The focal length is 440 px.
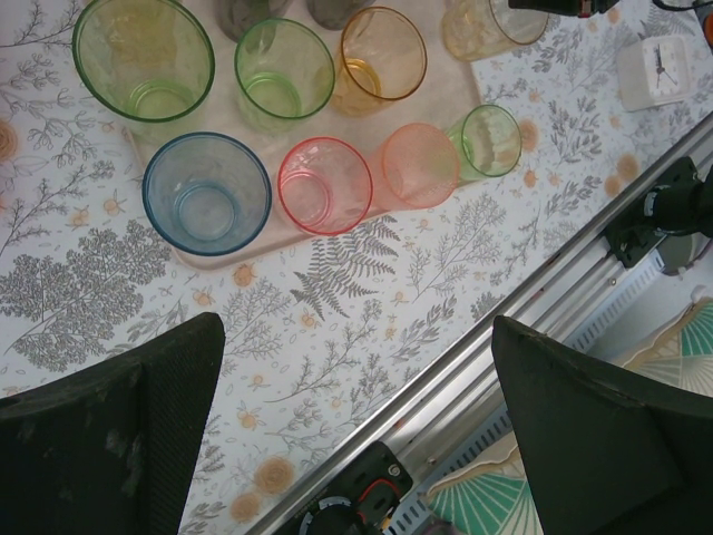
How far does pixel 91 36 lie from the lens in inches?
10.78

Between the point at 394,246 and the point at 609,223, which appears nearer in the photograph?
the point at 394,246

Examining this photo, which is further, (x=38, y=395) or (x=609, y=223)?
(x=609, y=223)

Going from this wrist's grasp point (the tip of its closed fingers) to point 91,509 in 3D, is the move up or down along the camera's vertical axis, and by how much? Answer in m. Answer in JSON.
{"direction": "down", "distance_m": 0.024}

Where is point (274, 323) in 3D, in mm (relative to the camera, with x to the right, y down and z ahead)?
(-80, 57, 450)

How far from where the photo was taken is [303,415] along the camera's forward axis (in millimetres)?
461

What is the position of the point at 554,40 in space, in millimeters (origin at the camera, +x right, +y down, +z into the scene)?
(264, -298, 565)

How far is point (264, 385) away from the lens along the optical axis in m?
0.45

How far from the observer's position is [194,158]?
13.24 inches

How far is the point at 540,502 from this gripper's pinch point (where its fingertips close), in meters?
0.07

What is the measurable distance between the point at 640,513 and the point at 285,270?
1.312 ft

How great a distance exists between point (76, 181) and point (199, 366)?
1.145ft

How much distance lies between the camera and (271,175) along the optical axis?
0.44 meters

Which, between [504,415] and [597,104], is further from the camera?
[597,104]

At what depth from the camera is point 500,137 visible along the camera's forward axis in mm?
464

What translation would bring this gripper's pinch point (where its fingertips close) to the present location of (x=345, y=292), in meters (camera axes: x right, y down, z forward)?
(-0.008, 0.007, 0.326)

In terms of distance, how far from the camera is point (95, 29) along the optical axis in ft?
0.90

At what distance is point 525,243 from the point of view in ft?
1.82

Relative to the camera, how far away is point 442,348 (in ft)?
1.69

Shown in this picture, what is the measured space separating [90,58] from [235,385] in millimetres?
303

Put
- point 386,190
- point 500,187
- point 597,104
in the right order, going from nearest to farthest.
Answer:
point 386,190
point 500,187
point 597,104

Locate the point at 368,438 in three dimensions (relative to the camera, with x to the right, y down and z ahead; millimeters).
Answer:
(18, 190, 487)

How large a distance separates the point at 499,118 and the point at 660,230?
336 millimetres

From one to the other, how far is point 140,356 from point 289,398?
0.37 meters

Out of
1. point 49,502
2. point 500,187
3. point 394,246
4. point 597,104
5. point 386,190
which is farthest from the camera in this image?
point 597,104

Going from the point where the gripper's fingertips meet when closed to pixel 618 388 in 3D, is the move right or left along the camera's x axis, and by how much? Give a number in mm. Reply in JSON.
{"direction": "right", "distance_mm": 50}

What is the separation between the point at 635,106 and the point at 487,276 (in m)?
0.33
